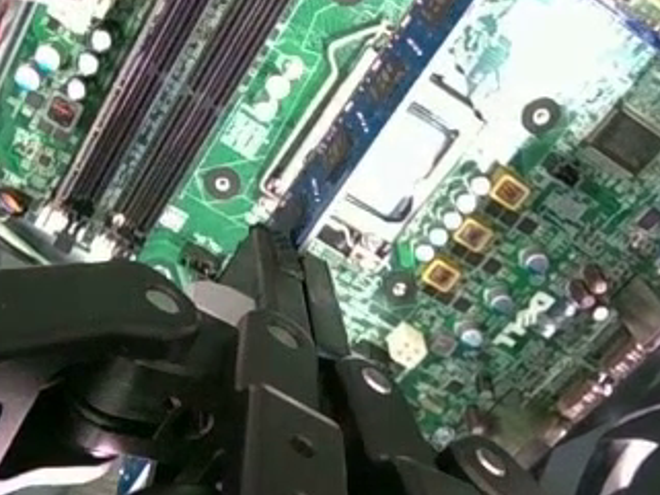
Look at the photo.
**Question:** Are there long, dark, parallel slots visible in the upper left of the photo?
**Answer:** Yes, long, dark, parallel slots are visible in the upper left.

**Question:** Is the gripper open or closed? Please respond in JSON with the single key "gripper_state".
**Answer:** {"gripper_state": "closed"}

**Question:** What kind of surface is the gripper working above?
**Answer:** The gripper is working above a green circuit board populated with electronic components.

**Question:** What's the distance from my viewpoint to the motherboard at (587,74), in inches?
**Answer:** 10.9

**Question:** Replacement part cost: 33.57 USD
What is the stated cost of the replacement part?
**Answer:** The stated cost of the replacement part is 33.57 USD.

